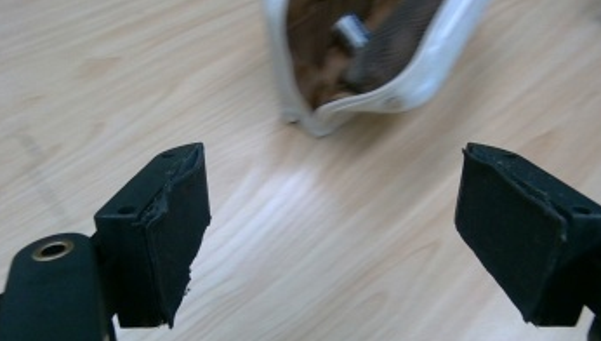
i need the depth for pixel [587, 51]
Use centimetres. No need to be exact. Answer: Roughly 35 centimetres
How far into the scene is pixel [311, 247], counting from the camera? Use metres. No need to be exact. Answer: Roughly 0.23 metres
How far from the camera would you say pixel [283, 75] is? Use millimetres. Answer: Roughly 250 millimetres
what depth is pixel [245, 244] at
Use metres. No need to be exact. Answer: Roughly 0.23 metres
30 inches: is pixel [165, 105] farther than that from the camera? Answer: No
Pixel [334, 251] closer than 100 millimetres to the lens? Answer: No
